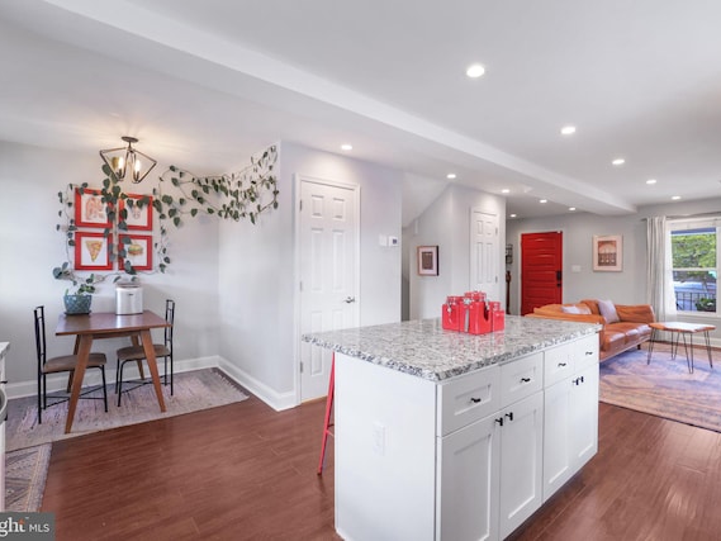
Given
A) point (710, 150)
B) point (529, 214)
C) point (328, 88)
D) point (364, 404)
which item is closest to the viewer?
point (364, 404)

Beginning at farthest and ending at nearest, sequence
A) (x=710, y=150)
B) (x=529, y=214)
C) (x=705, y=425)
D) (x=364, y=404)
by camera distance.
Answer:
(x=529, y=214)
(x=710, y=150)
(x=705, y=425)
(x=364, y=404)

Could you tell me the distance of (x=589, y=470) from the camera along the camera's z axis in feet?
7.64

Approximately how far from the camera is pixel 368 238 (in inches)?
157

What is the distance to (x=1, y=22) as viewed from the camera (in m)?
1.86

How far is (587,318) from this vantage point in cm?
473

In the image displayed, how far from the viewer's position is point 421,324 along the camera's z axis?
7.79 ft

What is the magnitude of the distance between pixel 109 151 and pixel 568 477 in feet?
15.3

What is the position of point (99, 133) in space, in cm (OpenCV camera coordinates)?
(-226, -119, 333)

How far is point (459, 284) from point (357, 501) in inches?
154

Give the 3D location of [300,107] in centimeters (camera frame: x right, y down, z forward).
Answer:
(-38, -104, 241)

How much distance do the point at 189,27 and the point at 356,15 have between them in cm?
81

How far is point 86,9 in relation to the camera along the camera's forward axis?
5.18 feet

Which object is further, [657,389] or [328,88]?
[657,389]

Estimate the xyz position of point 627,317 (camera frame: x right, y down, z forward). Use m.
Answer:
(4.25, 0.74, 5.82)

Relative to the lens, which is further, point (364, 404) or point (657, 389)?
point (657, 389)

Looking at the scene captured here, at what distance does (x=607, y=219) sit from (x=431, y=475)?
7.44 m

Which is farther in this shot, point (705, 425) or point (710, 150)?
point (710, 150)

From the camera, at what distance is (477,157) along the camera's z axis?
3.44m

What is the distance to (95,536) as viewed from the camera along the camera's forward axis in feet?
5.97

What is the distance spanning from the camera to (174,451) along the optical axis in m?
2.64

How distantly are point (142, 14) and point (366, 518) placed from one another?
8.05ft

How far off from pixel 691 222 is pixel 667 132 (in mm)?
4167
